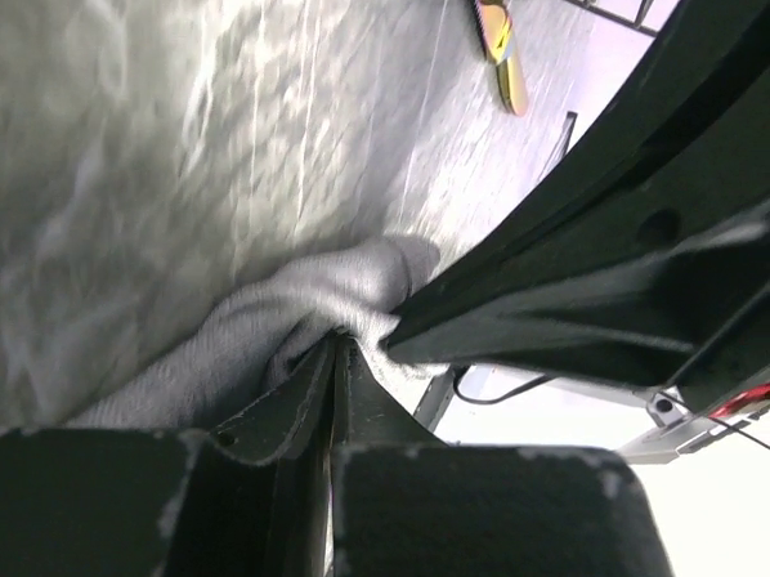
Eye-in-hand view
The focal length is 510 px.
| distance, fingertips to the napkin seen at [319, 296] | 2.9 centimeters |
